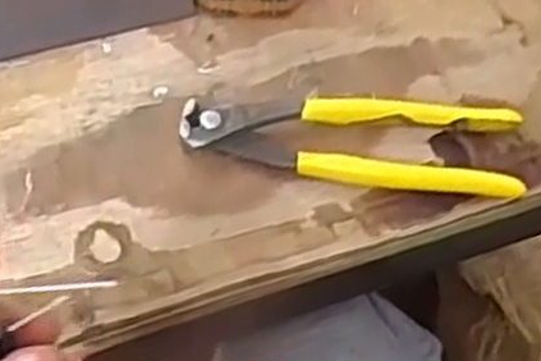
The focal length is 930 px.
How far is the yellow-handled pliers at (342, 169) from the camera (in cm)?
46.0
